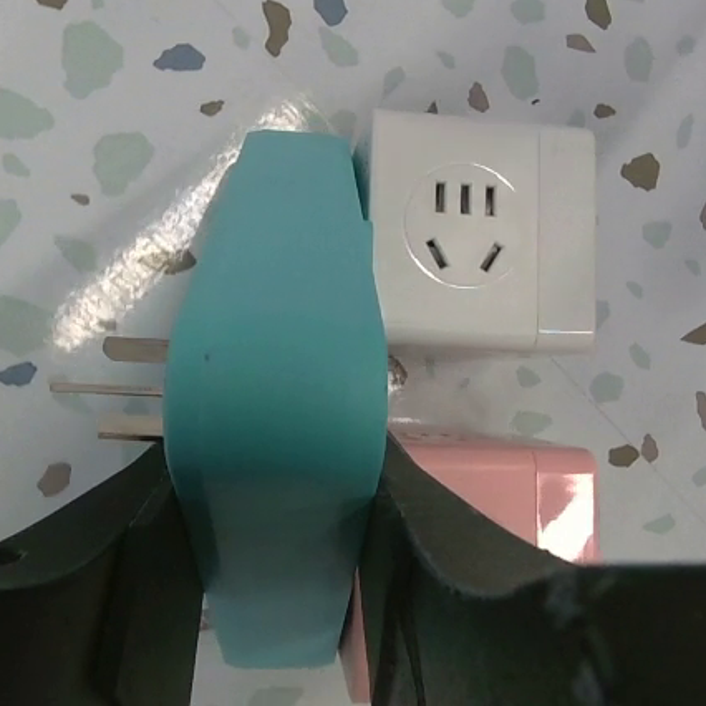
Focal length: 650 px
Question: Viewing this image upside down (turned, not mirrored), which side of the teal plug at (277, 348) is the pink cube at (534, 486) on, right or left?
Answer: left

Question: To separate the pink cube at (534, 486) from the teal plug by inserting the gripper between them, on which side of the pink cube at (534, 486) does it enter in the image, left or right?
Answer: left

